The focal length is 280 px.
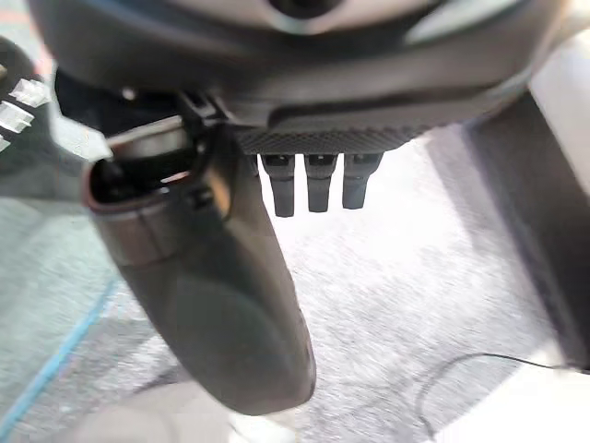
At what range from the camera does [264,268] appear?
0.067 metres

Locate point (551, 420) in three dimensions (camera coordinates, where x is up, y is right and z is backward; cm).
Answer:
(-45.4, 61.1, -64.7)

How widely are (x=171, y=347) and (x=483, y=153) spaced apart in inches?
36.39

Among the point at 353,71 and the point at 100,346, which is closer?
the point at 353,71

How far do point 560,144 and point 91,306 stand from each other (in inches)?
38.11

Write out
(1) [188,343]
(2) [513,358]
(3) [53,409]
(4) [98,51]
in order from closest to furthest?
1. (4) [98,51]
2. (1) [188,343]
3. (3) [53,409]
4. (2) [513,358]

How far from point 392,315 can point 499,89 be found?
647 millimetres

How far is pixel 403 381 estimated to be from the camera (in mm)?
606

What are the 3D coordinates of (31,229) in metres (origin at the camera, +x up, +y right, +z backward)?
(0.000, -0.514, -0.542)

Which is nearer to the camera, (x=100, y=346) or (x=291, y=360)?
(x=291, y=360)

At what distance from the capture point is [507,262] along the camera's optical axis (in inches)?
28.10

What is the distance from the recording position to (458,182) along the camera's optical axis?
0.750 m

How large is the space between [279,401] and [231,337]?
0.035 m

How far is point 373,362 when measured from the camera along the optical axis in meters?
0.603

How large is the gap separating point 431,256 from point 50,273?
2.684 feet

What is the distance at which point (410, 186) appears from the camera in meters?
0.721

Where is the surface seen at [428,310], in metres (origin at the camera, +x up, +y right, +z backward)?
(-0.189, 0.311, -0.649)

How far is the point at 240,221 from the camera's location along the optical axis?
60 millimetres

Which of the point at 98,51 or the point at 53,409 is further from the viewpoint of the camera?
the point at 53,409

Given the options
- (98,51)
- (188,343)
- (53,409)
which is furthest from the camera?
(53,409)

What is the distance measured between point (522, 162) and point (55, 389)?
1.104 meters

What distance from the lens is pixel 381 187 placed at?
70.4 cm

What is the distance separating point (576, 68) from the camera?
481 mm
